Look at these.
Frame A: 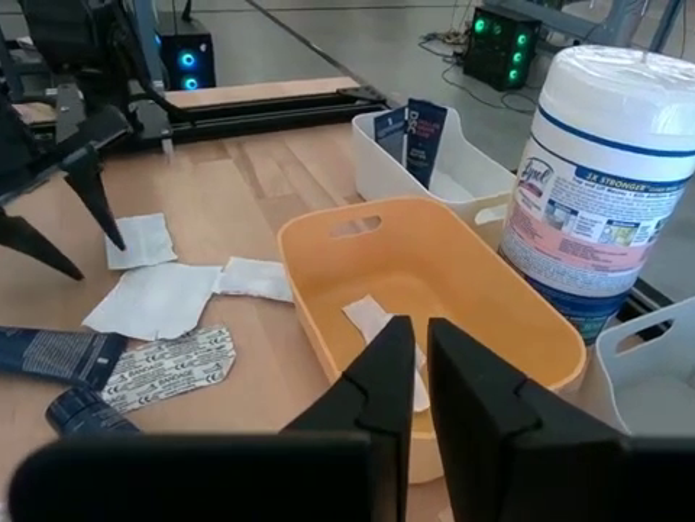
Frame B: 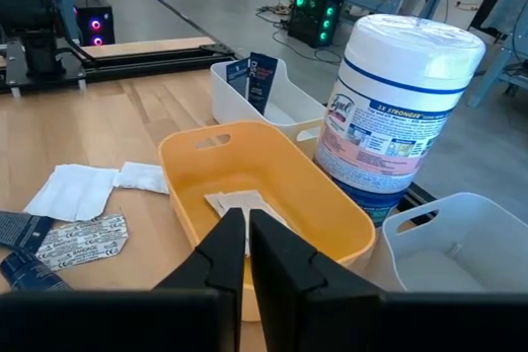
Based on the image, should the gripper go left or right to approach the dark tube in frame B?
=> left
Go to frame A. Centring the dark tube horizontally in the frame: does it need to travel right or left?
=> right
